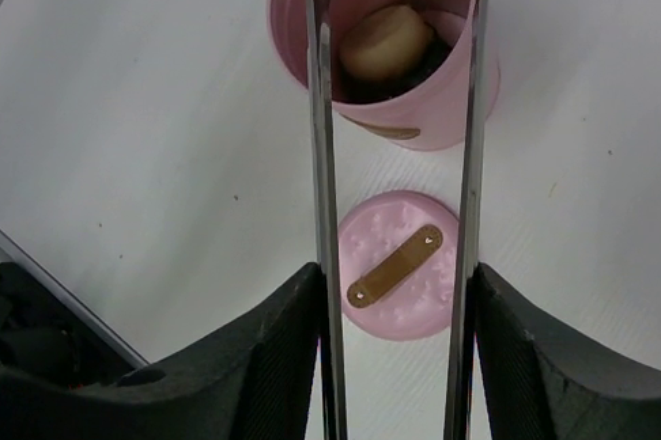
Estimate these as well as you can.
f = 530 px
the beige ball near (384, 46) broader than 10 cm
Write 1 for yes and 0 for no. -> 0
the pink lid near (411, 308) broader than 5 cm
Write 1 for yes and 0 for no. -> 1
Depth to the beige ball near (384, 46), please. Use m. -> 0.330
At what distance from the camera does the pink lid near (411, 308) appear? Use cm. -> 36.8
